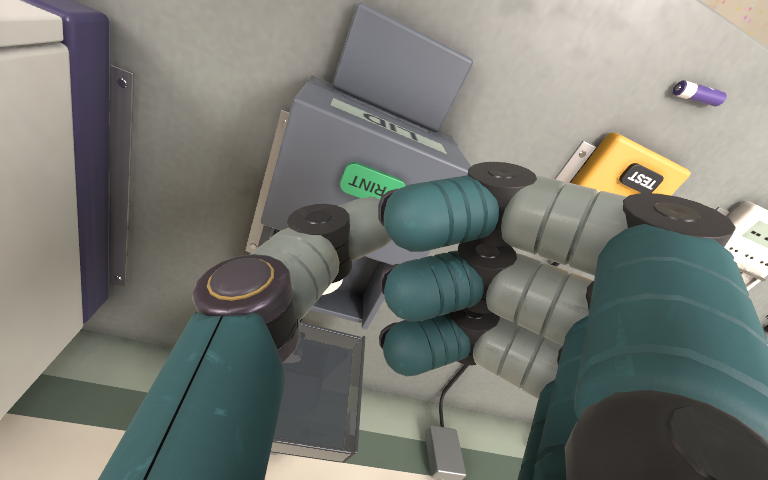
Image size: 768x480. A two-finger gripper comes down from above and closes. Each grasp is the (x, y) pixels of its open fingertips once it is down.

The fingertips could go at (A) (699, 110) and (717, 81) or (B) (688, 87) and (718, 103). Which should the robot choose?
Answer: A

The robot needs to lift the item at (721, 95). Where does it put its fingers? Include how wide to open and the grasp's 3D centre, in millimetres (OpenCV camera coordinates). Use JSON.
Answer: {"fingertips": [[683, 111], [708, 72]], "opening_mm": 37, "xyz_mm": [310, -147, 343]}

